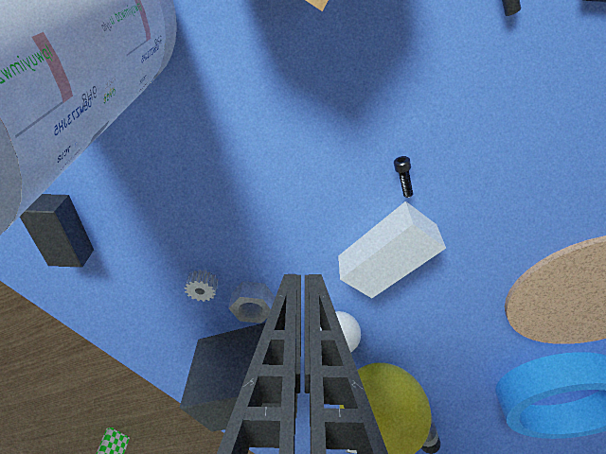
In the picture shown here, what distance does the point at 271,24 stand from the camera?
0.483 feet

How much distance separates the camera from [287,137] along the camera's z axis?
0.179m

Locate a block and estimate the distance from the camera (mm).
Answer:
(390, 251), 198 mm

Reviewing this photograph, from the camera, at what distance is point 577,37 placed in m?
0.150

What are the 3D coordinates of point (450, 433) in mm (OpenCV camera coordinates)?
(149, 210, 384)

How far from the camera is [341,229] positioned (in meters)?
0.215

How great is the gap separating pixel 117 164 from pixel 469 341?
0.266 meters

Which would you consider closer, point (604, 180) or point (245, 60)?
point (245, 60)

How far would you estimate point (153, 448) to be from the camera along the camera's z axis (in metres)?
2.230

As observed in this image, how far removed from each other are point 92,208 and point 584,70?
0.813 feet

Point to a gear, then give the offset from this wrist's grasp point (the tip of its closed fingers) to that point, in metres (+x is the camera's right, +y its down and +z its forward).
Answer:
(201,285), offset (-0.065, 0.017, 0.106)

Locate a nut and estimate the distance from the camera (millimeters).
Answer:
[251, 295], 236 millimeters

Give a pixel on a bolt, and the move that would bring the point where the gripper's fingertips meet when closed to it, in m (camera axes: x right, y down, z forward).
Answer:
[403,174], offset (0.049, -0.046, 0.056)

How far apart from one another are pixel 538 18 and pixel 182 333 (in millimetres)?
282

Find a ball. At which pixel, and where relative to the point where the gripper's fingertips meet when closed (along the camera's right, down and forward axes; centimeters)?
(397, 407), offset (6.4, 10.2, 12.7)

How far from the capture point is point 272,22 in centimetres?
14.7

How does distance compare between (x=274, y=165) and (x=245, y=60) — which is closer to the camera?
(x=245, y=60)

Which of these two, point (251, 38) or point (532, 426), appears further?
point (532, 426)

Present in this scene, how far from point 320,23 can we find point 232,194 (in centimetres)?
9.4

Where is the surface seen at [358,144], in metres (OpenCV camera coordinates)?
(0.026, -0.040, 0.180)

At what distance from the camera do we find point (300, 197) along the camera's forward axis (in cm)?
20.1

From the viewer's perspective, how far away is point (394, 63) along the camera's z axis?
157mm
